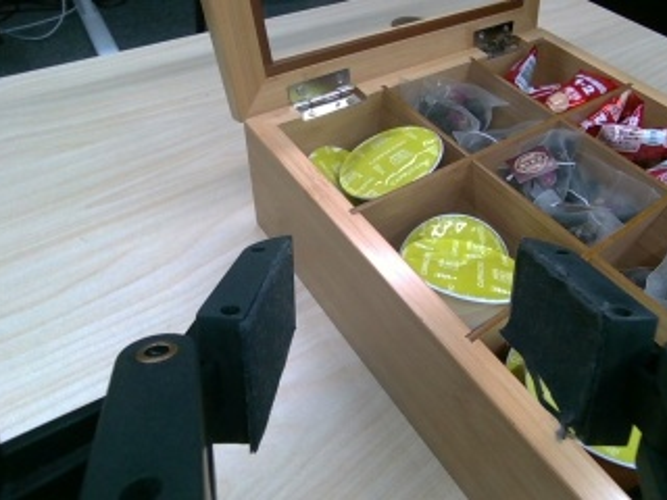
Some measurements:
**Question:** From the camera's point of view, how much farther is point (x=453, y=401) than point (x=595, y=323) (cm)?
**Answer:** Something like 8.7cm.

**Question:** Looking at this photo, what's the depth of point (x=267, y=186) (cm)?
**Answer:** Approximately 23.8cm.

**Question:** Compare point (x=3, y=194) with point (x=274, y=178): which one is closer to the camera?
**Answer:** Point (x=274, y=178) is closest.

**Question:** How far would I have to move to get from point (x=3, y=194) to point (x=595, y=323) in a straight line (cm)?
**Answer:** It comes to 33.4cm.

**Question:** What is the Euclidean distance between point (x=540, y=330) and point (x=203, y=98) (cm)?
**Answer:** I get 33.9cm.

